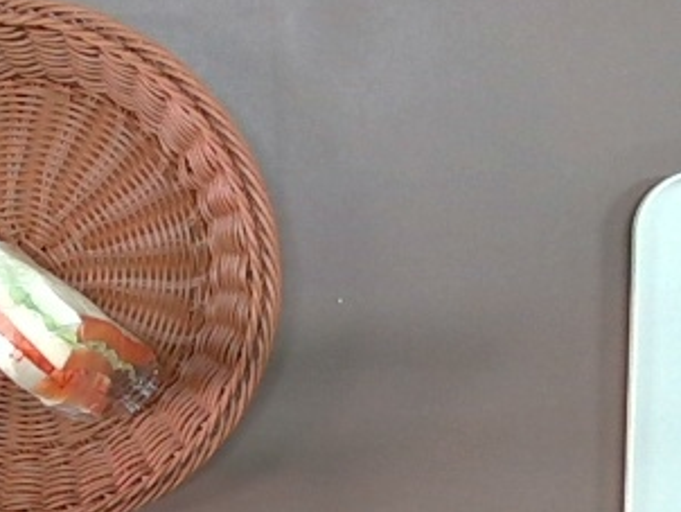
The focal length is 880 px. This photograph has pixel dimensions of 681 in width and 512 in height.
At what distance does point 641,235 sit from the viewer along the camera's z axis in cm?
55.3

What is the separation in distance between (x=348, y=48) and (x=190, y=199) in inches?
4.93

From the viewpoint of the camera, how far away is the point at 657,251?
55.8 centimetres

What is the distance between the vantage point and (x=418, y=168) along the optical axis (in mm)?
537

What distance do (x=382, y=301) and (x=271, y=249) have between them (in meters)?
0.10

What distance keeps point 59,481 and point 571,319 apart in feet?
1.06

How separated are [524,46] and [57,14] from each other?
0.26 metres

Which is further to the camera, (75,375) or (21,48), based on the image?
(21,48)

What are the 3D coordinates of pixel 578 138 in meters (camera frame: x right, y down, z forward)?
(0.135, -0.066, 0.550)

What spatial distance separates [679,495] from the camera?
57.3cm

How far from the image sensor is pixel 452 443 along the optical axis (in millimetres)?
552

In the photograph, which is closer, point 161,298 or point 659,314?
point 161,298

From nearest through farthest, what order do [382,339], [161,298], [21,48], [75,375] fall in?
[75,375]
[21,48]
[161,298]
[382,339]

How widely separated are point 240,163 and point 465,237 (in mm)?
153

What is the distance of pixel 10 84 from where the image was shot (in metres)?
0.49

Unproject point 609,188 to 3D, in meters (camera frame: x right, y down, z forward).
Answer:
(0.156, -0.038, 0.554)

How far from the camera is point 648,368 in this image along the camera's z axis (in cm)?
56.3

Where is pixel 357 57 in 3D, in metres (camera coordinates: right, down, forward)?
(0.007, -0.113, 0.527)

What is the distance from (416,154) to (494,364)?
13.6cm

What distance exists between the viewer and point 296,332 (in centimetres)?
53.3

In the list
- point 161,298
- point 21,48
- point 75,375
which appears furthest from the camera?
point 161,298

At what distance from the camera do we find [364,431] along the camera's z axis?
0.54 meters

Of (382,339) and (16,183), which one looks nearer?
(16,183)
